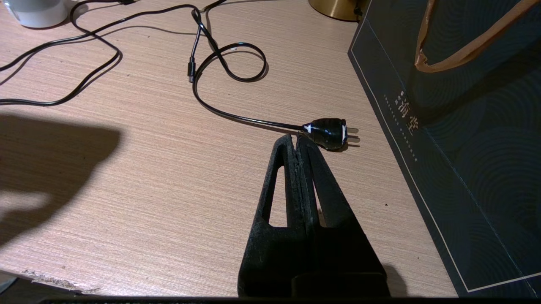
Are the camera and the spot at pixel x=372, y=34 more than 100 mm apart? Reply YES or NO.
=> YES.
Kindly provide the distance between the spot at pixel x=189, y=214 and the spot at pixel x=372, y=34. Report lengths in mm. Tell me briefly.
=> 275 mm or so.
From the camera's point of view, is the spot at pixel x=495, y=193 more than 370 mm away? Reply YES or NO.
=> NO.
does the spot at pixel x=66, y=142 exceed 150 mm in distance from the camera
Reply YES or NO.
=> YES.
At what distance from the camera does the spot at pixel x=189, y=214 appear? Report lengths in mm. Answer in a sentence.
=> That's 231 mm.
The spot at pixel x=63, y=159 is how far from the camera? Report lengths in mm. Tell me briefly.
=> Estimated at 253 mm.
